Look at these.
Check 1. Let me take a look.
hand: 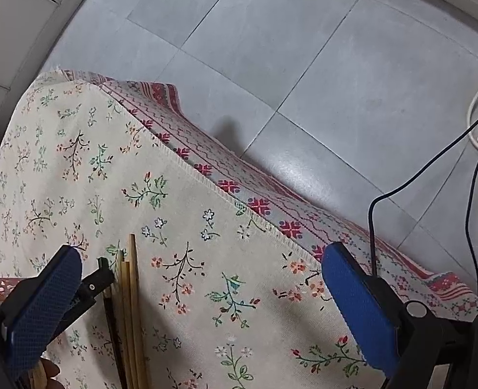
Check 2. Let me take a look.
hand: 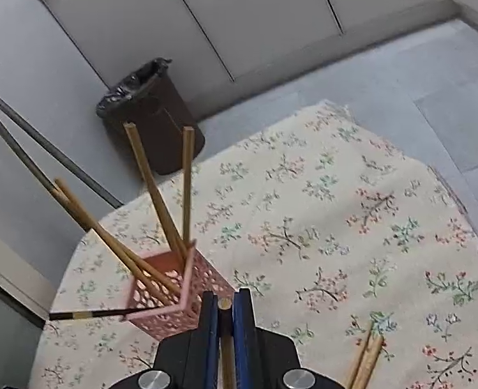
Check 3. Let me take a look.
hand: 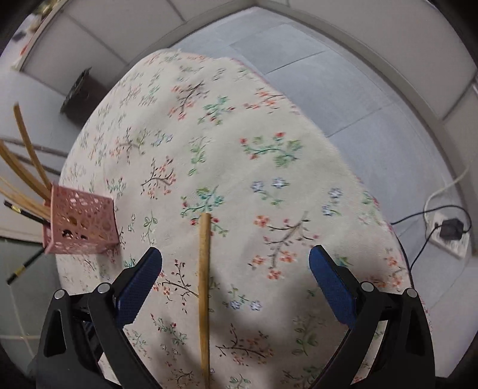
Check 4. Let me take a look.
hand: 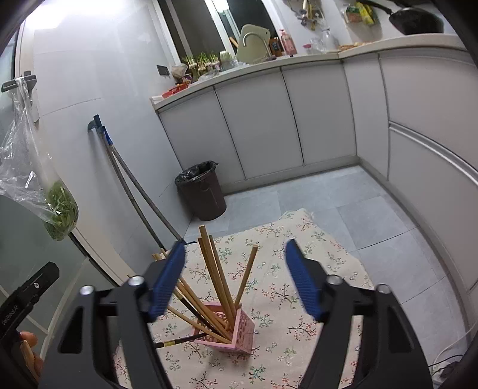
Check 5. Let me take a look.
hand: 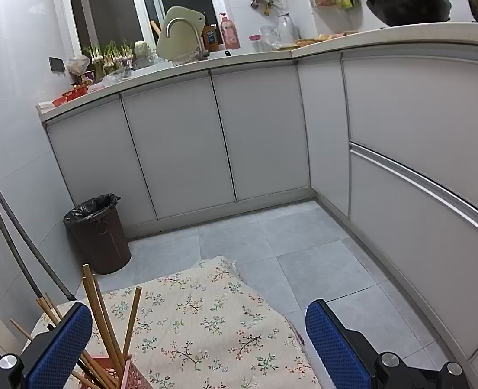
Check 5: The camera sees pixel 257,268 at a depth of 1003 mm.
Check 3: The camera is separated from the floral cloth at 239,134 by 170 mm.
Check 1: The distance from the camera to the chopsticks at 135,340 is 242 mm.
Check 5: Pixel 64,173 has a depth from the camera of 1108 mm.
